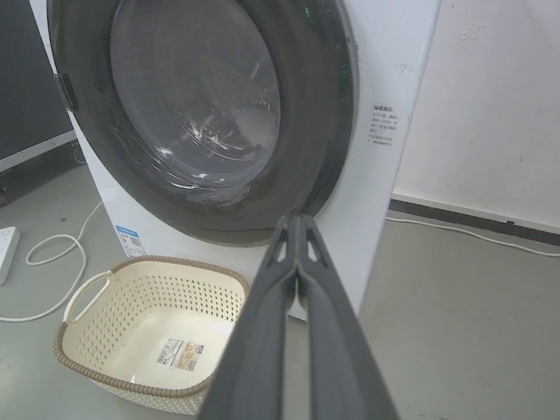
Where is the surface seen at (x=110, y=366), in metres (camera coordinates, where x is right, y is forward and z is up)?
(-0.332, 0.558, -0.307)

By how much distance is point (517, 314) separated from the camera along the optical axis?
0.642m

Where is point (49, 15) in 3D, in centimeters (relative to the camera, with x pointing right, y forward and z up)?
(-33.9, 40.8, 28.6)

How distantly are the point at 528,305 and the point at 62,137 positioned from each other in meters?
1.620

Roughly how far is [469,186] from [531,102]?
26.3 centimetres

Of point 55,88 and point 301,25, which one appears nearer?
point 301,25

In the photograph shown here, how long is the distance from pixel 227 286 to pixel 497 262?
747mm

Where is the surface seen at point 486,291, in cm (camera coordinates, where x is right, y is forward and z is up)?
(52.3, 69.5, -20.8)

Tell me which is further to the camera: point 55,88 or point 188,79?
point 55,88

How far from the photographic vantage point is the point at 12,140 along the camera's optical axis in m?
0.966

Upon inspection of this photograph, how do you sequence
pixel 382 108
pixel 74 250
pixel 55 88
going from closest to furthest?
pixel 382 108 < pixel 74 250 < pixel 55 88

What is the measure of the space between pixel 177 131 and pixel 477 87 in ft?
2.383

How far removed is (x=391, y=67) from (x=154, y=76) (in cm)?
37.1

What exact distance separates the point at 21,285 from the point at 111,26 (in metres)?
0.704

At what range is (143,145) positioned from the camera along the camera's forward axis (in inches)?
20.05

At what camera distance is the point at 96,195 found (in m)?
1.080

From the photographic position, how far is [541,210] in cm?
77.7

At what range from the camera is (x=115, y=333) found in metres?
0.584

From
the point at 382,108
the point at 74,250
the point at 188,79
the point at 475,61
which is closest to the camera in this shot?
the point at 382,108

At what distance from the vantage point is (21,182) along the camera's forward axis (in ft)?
3.832

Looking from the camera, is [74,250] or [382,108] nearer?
[382,108]

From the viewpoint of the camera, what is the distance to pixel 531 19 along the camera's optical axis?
58.2 centimetres

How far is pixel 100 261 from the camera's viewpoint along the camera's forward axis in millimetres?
804
